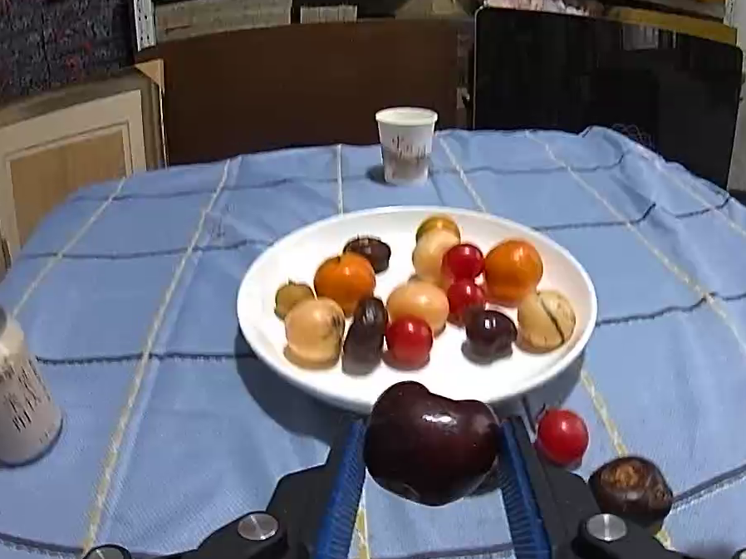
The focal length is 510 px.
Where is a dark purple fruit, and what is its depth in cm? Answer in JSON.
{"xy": [429, 449], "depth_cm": 11.3}
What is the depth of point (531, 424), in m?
0.305
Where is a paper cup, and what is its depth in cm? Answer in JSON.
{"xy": [402, 127], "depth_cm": 56.0}
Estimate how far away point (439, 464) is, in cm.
11.3
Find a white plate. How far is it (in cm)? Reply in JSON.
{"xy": [448, 375], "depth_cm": 32.8}
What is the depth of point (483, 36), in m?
1.240
